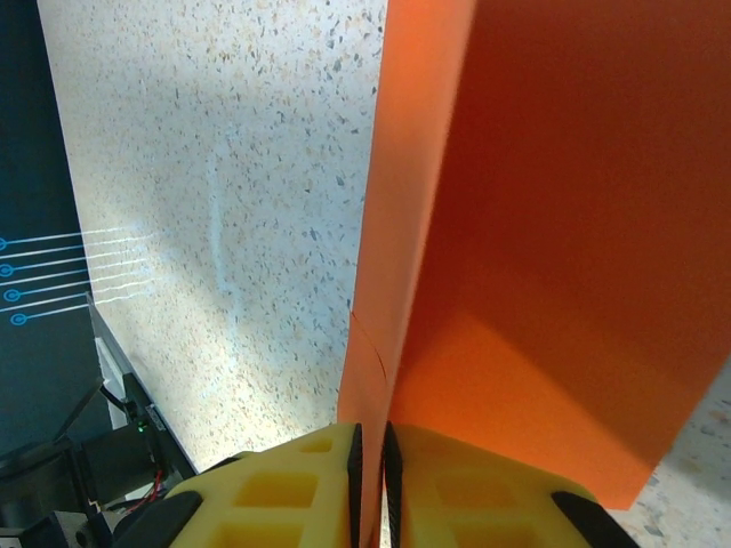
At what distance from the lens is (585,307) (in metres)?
0.09

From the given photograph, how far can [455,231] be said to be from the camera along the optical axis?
95mm

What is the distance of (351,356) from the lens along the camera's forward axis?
16.3cm

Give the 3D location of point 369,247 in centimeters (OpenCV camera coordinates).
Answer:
(0.1, -1.0, 14.1)

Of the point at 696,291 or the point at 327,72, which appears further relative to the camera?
the point at 327,72

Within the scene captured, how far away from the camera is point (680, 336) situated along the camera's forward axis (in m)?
0.08

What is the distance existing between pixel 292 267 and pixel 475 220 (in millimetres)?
105

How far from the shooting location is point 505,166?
0.283 feet

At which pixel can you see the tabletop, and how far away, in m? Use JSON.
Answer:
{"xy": [218, 171], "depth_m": 0.219}

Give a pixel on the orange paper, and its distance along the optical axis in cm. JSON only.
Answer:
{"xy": [525, 228], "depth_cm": 8.7}

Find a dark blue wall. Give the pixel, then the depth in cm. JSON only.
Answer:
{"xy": [34, 171], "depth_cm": 55.4}

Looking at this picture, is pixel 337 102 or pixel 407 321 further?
pixel 337 102

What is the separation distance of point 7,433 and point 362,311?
76.6cm

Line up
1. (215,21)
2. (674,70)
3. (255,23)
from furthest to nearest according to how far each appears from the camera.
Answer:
(215,21)
(255,23)
(674,70)

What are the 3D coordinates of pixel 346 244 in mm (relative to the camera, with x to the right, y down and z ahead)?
(-7, -12, 153)

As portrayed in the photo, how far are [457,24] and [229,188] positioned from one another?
15.1cm

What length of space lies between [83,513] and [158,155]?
0.32m

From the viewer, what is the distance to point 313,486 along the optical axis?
6.4 cm

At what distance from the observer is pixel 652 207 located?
75 millimetres

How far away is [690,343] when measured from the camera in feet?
0.26
